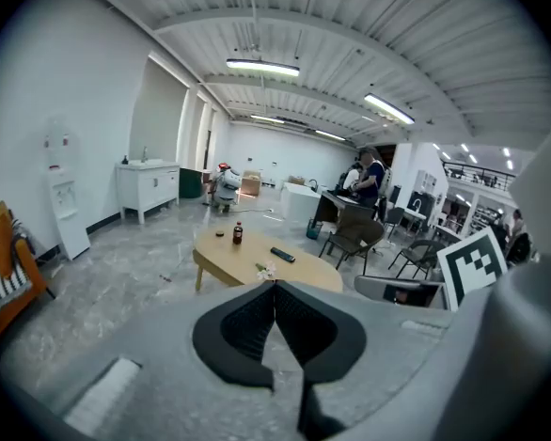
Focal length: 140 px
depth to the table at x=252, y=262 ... 0.82 metres.
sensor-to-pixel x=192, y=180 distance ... 2.60 metres.
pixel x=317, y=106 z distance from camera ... 3.30 metres.
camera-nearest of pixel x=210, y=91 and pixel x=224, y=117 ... Pixel x=210, y=91.
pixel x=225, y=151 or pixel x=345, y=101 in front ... Pixel x=345, y=101.
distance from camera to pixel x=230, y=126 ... 4.55 metres.
